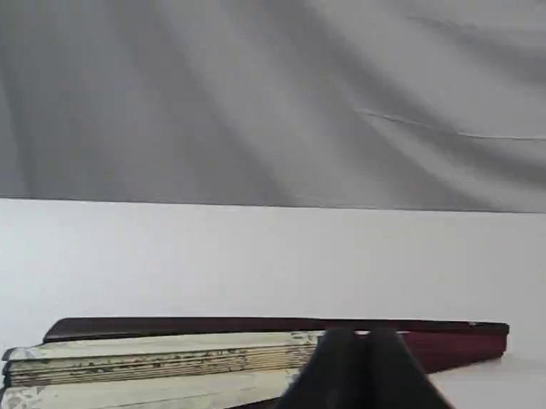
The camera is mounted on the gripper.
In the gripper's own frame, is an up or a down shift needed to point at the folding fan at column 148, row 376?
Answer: Shift down.
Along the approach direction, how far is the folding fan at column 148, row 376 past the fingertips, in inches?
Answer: Roughly 10.6 inches.
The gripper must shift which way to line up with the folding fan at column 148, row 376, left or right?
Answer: My answer: left.
